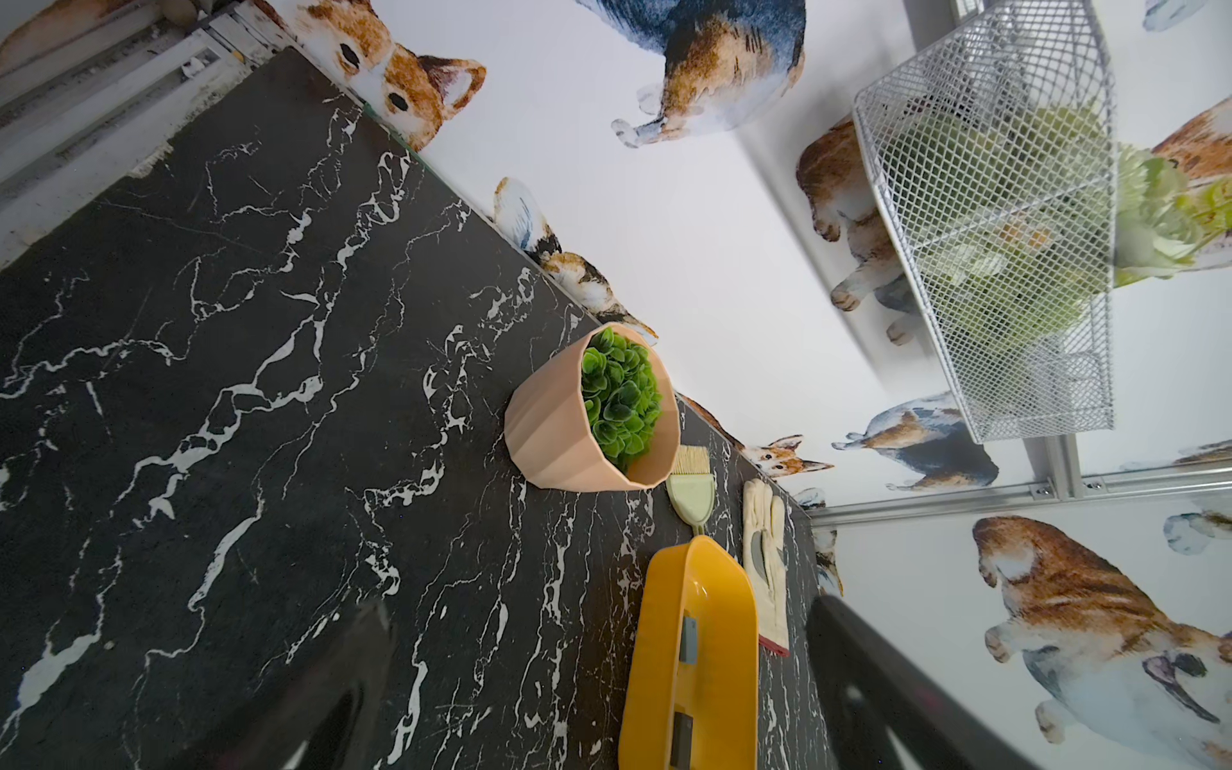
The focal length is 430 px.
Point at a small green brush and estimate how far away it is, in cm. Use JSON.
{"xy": [690, 482], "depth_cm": 60.9}
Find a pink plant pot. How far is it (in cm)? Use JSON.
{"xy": [554, 447], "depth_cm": 34.7}
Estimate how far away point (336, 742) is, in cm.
7.7
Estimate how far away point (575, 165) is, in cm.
44.0
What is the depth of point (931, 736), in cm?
6.4
